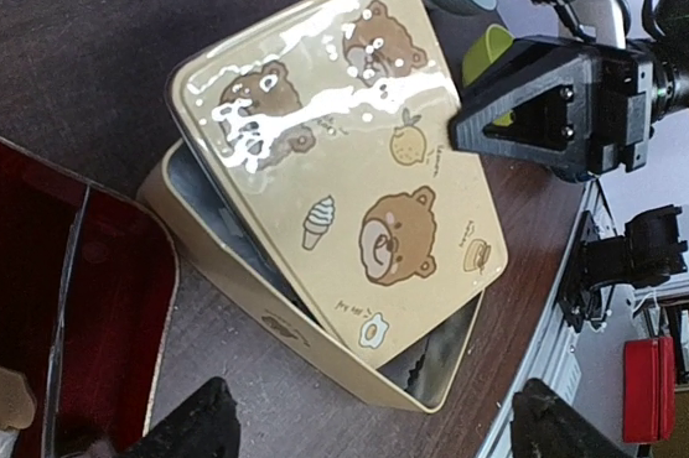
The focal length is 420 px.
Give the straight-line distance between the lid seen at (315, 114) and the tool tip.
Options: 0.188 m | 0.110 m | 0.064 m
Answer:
0.110 m
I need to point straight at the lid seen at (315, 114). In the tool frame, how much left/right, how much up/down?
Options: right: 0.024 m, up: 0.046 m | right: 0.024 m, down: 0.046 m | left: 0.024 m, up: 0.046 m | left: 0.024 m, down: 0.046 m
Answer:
left: 0.024 m, up: 0.046 m
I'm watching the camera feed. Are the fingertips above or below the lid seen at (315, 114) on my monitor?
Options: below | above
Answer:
below
